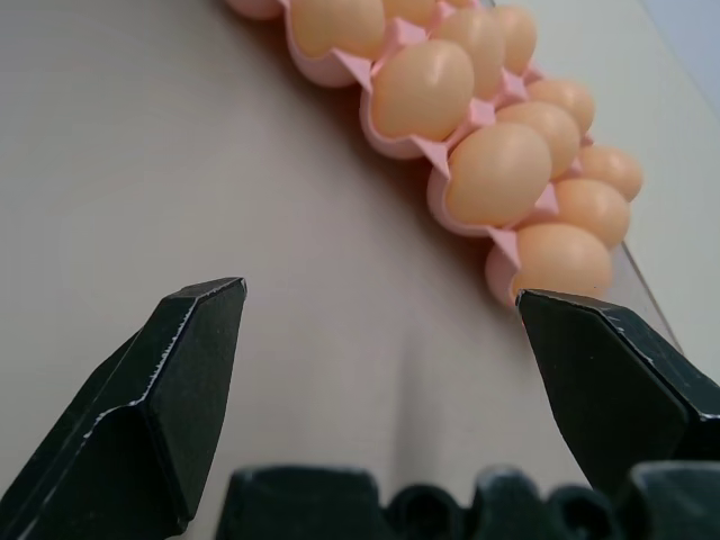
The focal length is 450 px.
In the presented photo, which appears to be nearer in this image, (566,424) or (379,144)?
(566,424)

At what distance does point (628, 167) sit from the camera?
0.766ft

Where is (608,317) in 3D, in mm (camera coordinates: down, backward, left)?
(8, -71, -41)

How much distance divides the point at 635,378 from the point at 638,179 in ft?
0.698

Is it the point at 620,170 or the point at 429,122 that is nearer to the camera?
the point at 429,122

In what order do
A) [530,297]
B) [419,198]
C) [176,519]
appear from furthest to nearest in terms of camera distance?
[419,198], [530,297], [176,519]

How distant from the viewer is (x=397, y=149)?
7.14 inches

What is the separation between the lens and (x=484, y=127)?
7.19 inches

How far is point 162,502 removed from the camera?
6.4 cm

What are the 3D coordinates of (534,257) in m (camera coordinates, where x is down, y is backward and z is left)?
(-0.005, -0.179, -0.073)

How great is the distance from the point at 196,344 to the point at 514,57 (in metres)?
0.230

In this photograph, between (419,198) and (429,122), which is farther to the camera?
(419,198)

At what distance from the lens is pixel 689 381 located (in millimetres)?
60

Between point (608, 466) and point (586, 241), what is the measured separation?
0.129 meters

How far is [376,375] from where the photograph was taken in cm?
15.2

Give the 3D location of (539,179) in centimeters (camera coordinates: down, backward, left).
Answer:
(-3.6, -17.6, -7.3)

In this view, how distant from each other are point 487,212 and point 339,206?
0.059 m

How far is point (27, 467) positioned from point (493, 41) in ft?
0.722

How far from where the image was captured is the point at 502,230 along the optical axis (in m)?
0.184

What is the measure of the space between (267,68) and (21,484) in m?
0.182

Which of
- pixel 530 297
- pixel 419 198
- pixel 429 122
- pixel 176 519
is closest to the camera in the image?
pixel 176 519

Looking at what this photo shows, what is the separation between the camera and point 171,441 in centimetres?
6.1

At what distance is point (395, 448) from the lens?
14.3cm
